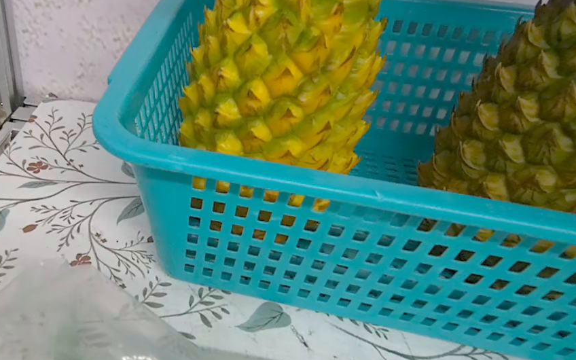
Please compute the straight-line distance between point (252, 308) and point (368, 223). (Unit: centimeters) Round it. Straight line: 8 cm.
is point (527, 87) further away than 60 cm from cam no
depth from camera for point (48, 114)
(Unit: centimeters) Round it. 38 cm from the camera.
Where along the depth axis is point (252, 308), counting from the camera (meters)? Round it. I'd say 0.26 m.
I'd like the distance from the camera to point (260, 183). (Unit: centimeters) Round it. It's 19 cm away.
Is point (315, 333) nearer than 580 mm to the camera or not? yes
